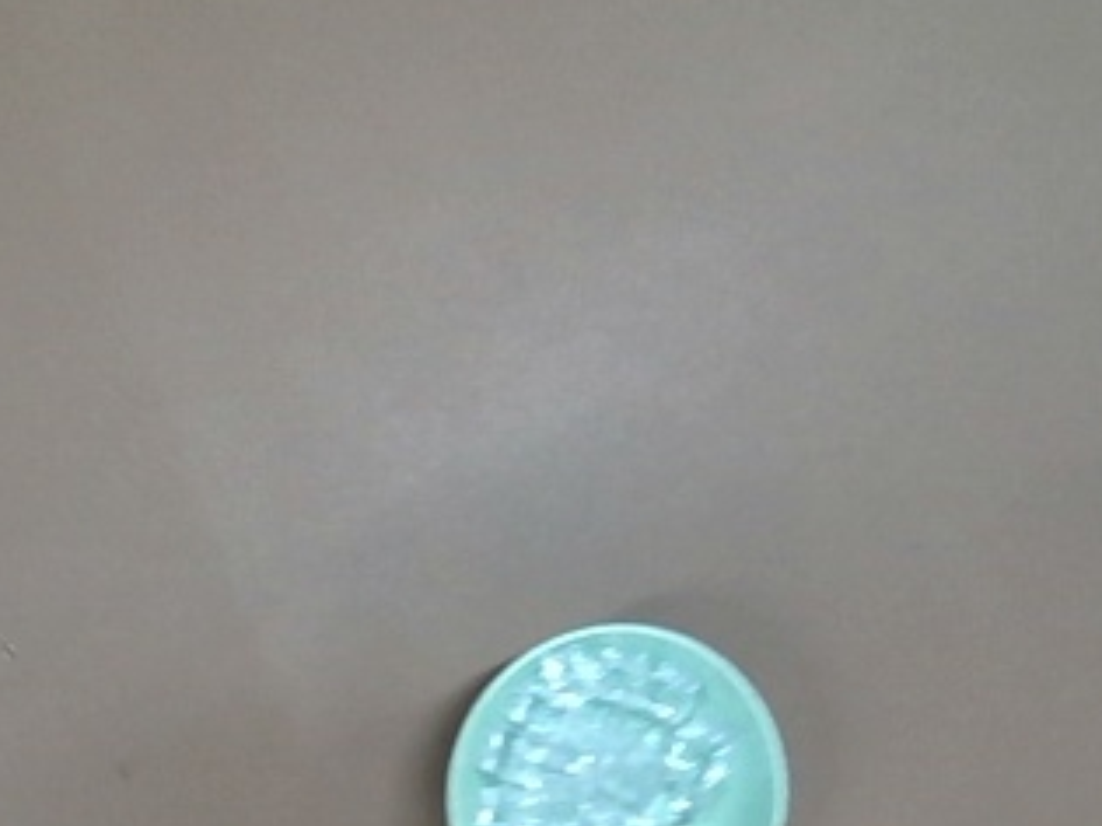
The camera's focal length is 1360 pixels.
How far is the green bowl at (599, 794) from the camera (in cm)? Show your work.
Physical size ≈ 13.6 cm
Opposite edges: (446, 794), (785, 794)
Size in pixels = 785 − 446 = 339 px
Depth = focal length × physical size / size in pixels = 1360 × 13.6 / 339 = 54.6 cm
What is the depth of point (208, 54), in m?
0.570
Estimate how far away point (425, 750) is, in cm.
58.0
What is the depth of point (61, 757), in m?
0.567
